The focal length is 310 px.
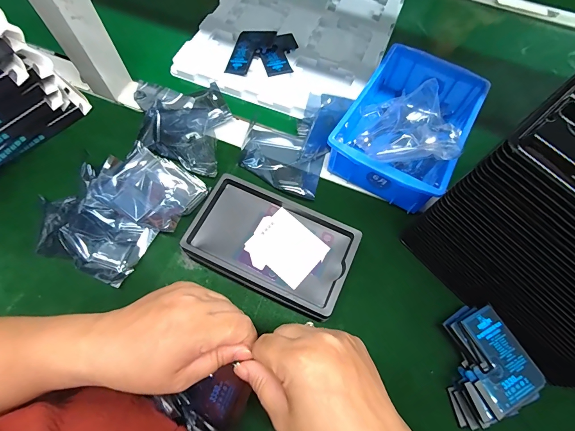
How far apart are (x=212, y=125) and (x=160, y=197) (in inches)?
4.75

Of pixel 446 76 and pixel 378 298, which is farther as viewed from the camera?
pixel 446 76

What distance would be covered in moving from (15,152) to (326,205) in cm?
37.9

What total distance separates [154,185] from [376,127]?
0.30 meters

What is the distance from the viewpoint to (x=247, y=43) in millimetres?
465

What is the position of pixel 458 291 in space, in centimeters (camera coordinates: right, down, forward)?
(18.1, 8.1, 32.9)

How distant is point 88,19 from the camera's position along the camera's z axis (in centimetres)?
34.7

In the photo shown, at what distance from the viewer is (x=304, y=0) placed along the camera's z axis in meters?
0.53

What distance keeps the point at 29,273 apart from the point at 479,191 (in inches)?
17.16

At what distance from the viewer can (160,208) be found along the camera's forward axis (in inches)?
13.97

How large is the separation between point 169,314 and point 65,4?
0.34 m

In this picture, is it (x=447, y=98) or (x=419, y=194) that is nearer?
(x=419, y=194)

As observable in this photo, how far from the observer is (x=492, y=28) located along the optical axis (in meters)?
0.54

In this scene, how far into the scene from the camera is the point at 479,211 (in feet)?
0.85

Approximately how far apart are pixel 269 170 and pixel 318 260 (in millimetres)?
138

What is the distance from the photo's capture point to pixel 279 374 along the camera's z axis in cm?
19.5

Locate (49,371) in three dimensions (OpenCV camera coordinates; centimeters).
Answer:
(-16.2, 10.6, 21.2)

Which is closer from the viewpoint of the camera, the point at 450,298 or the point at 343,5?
the point at 450,298

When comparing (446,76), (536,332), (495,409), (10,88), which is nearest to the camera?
(495,409)

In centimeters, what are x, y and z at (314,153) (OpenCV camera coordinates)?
(3.4, -7.9, 40.0)

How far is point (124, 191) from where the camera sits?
35.1 cm

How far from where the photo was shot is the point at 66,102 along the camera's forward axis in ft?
1.29

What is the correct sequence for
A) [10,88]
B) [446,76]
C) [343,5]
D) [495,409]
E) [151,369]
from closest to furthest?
[151,369] → [495,409] → [10,88] → [446,76] → [343,5]
